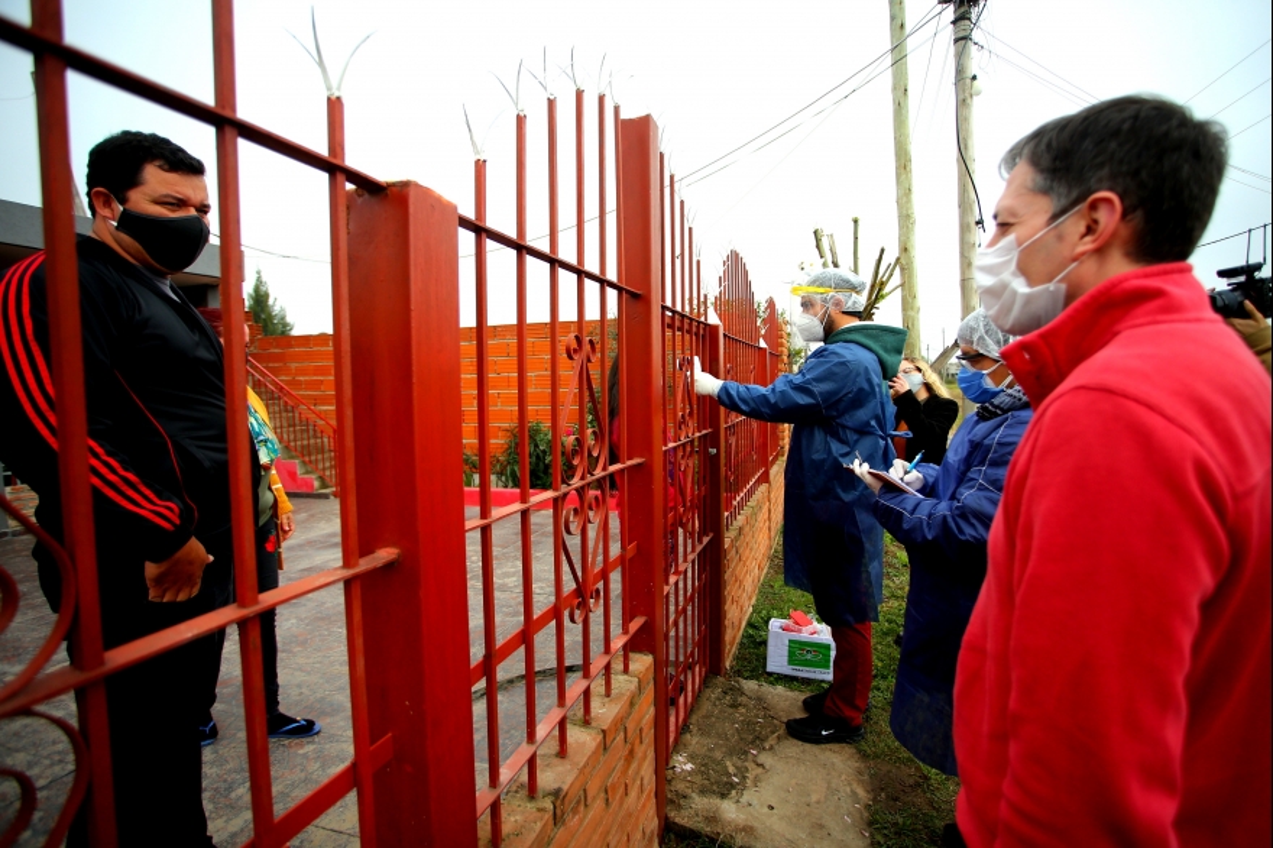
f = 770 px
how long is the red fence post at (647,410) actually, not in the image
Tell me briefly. close to 1.90 m
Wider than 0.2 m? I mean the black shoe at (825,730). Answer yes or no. no
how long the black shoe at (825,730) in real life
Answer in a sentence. It comes to about 0.28 m.
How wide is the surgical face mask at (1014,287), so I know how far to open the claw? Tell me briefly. Probably around 0.17 m.
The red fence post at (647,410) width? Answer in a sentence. I'd say 0.11 m.
